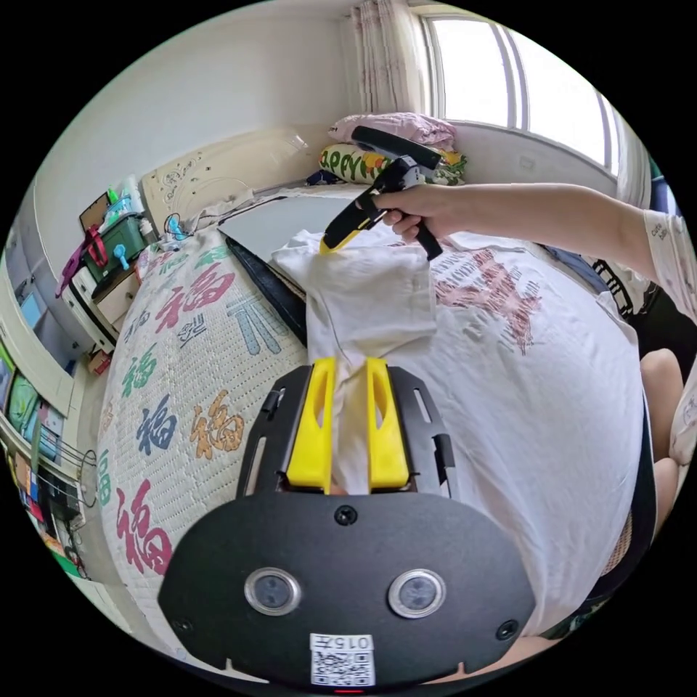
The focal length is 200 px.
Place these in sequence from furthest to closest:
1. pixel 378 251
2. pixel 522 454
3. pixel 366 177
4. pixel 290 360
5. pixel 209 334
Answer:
pixel 366 177
pixel 378 251
pixel 209 334
pixel 290 360
pixel 522 454

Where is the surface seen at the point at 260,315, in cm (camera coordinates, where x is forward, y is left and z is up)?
(40.1, 19.0, 8.6)

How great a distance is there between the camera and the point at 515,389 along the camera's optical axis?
0.751 feet

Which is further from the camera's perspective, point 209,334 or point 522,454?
point 209,334

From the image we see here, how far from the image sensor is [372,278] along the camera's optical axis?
387 millimetres

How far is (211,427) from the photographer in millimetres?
254

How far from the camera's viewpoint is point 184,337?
391 millimetres

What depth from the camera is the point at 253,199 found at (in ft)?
5.13

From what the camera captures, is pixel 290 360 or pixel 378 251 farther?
pixel 378 251

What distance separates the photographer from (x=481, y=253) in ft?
1.46

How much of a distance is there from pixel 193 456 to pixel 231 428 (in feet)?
0.28

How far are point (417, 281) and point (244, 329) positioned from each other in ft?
1.16

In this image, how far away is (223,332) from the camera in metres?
0.38

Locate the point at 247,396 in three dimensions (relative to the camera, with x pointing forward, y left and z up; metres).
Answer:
(0.277, 0.153, -0.059)

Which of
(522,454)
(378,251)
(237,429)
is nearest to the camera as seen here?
(522,454)

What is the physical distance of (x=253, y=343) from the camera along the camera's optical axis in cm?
34.6

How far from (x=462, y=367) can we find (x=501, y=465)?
0.458ft

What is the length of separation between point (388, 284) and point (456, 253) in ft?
0.81

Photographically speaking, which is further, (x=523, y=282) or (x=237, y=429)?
(x=523, y=282)

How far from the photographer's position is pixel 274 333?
0.36 metres

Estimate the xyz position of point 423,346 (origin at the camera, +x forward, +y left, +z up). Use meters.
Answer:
(0.290, -0.106, 0.015)

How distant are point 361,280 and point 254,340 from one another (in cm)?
23.3

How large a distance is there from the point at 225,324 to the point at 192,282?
0.44 m
